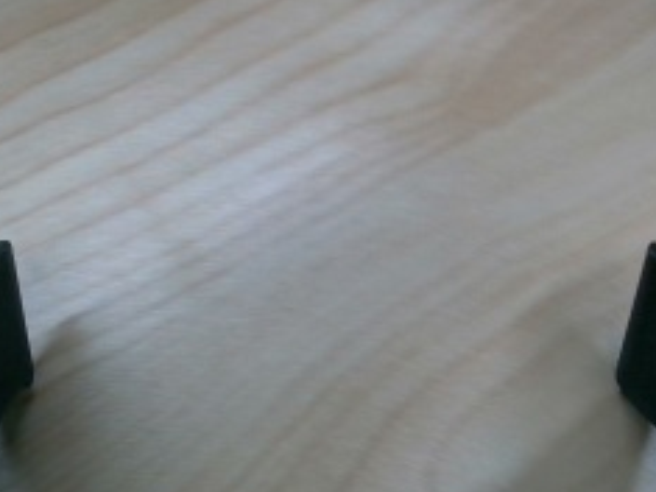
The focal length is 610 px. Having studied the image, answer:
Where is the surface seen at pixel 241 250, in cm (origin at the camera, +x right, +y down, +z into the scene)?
(-1.5, 0.1, 10.5)

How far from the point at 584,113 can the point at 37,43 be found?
0.361 ft

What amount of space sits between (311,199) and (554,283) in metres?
0.044

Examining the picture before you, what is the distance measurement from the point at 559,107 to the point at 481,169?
22 mm

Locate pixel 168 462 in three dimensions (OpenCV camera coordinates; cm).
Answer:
(-2.4, 3.3, 8.8)

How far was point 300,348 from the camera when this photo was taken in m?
0.098

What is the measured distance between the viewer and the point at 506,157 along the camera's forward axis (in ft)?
0.385

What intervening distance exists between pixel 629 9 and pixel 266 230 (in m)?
0.093

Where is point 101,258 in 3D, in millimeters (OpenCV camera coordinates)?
(-39, 2, 102)

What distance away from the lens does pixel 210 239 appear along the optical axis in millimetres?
105

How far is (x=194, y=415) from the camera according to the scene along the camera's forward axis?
0.092 metres

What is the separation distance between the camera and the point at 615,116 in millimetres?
124

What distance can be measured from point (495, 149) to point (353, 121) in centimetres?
2.7

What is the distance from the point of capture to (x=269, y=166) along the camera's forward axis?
11.3 cm

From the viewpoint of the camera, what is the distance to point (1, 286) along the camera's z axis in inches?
2.96

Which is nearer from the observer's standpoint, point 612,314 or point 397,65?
point 612,314

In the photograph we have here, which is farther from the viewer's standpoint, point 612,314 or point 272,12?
point 272,12

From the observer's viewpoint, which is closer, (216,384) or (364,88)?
(216,384)

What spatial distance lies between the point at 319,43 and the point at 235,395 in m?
0.074

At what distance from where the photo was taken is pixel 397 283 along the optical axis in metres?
0.104

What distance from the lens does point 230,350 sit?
0.097m
